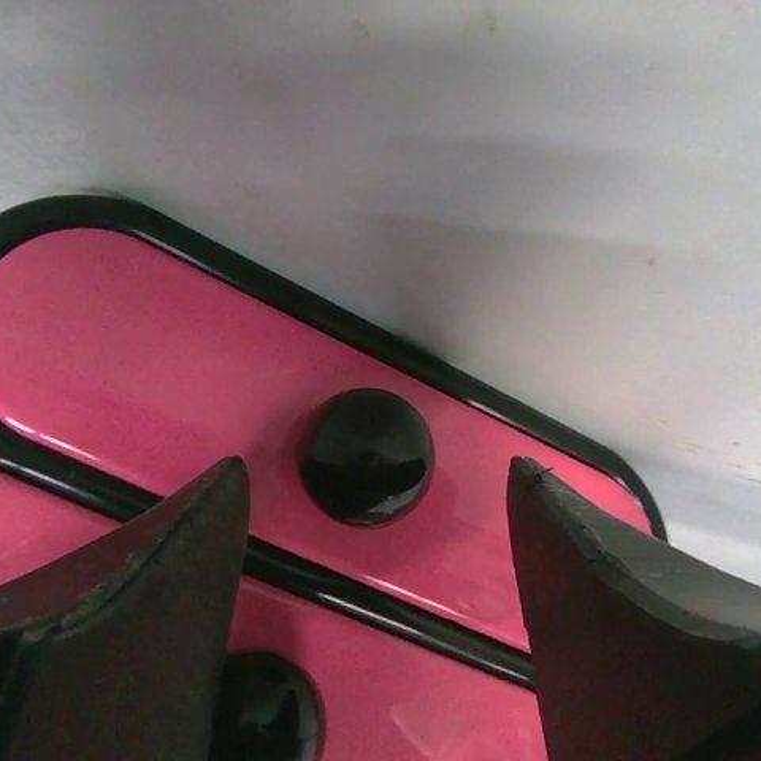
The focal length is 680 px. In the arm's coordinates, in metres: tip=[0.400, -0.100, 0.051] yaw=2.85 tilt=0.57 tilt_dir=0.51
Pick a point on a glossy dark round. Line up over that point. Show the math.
Glossy dark round: pixel (368, 452)
Spot straight below the gripper: (377, 464)
Error right in the image ≈ -0.003 m
Error up in the image ≈ 0.000 m
Image right, in the arm's axes = (cos(yaw), sin(yaw)) = (cos(2.85), sin(2.85)) = (-0.958, 0.287)
Image up, in the arm's axes = (-sin(yaw), cos(yaw)) = (-0.287, -0.958)
Move = error right × image right + error up × image up = -0.003 × (-0.958, 0.287) + 0.000 × (-0.287, -0.958) = (0.003, -0.001) m
New position = tip + move = (0.400, -0.100) + (0.003, -0.001) = (0.403, -0.101) m
Distance to move = √(0.003² + (-0.001)²) = 0.003 m
Already lined up (within 0.02 m)? 0.003 < 0.02, so yes
